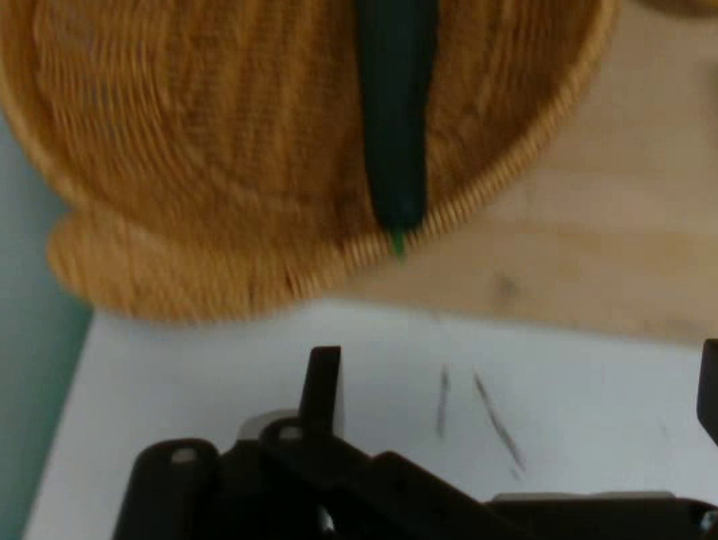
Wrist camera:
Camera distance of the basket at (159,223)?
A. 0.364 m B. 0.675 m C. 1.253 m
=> A.
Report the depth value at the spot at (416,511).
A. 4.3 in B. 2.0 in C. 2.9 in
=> A.
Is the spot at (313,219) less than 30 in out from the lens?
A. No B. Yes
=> B.
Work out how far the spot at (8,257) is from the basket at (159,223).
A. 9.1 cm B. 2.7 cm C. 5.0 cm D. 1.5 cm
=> A.
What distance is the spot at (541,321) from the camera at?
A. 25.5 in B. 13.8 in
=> B.
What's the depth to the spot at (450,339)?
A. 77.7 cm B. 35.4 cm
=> B.
